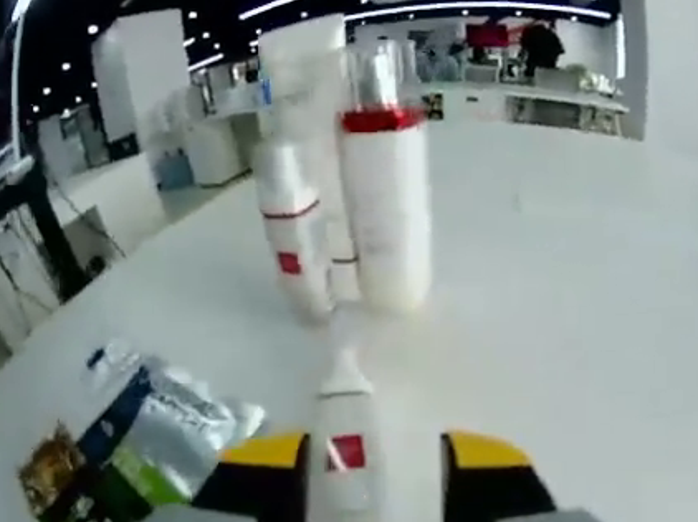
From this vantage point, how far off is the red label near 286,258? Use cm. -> Somewhere near 19.1 centimetres.
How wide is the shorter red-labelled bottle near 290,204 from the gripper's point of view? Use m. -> Approximately 0.033 metres.
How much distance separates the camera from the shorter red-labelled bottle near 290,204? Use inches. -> 6.8 inches from the camera.
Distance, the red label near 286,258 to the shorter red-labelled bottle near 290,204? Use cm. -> My estimate is 3.3 centimetres.
